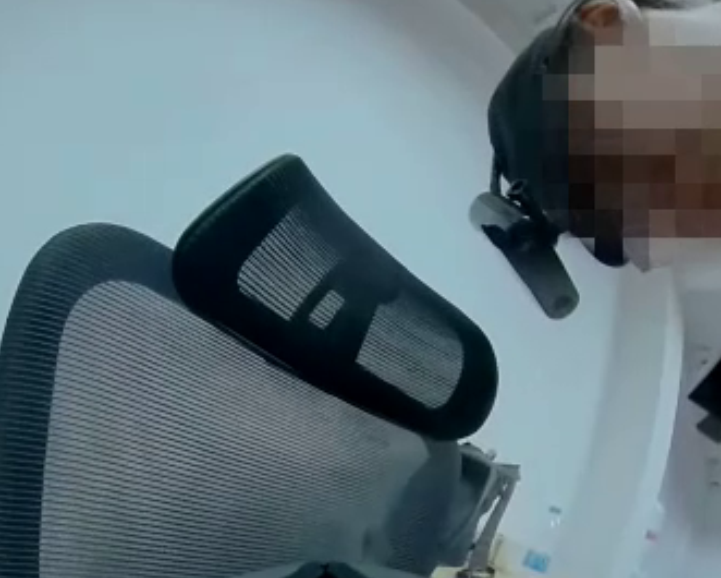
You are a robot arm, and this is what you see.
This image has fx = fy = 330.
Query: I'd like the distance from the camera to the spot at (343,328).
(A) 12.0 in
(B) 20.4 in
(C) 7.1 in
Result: A
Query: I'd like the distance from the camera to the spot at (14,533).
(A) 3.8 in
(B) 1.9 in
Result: A
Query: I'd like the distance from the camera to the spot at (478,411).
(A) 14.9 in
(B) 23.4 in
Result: A
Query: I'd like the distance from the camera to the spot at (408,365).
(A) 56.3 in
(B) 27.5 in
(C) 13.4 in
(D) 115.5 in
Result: C
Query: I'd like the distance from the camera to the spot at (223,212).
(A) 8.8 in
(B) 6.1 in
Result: A
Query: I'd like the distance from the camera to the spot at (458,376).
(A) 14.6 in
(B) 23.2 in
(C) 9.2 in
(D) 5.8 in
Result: A
